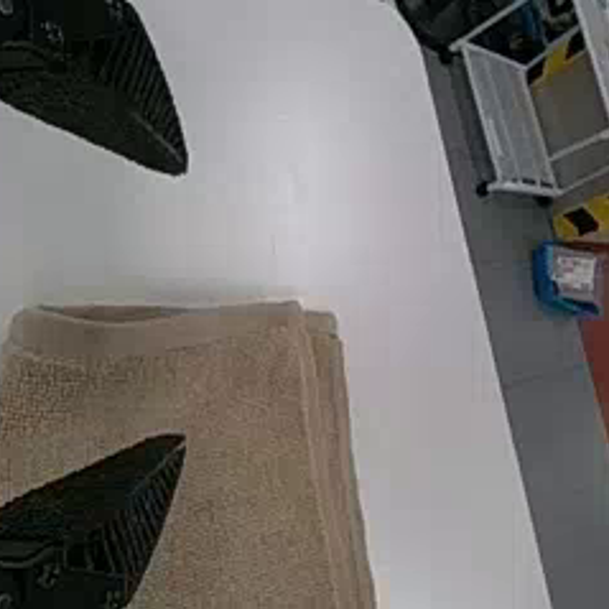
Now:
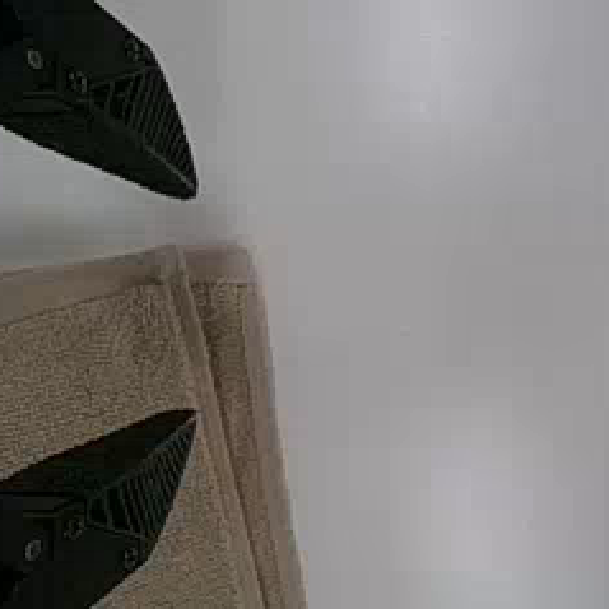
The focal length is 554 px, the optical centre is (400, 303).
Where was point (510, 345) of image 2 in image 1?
[376, 328]
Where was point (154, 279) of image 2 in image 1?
moved
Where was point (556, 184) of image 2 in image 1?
[394, 200]
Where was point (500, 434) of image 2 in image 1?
[380, 411]
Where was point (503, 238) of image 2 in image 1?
[354, 236]
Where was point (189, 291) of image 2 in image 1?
moved
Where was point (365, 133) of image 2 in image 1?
[222, 141]
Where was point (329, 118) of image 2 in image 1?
[190, 125]
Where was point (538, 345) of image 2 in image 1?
[402, 331]
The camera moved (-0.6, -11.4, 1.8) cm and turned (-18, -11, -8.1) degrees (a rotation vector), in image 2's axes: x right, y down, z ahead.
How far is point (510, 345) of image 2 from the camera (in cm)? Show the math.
Match in image 1: (376, 328)
Lens distortion: small
Without the rotation = (376, 328) rotated by (18, 11, 8.1) degrees = (494, 154)
Disparity in y = 154 - 345 = -191 px
Pixels from centre = 154 - 303 = -149 px
Depth = (focal length * move down - pixels from centre * move ahead) / disparity = (554 * (-11.4) - (-149) * 1.8) / (-191) = (-6315.6 - (-268.2)) / (-191) = -6047.4 / (-191) = 31.7 cm
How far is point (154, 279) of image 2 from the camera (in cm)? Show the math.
Match in image 1: it moved, so can't triangulate
Depth by eye: about 21.2 cm
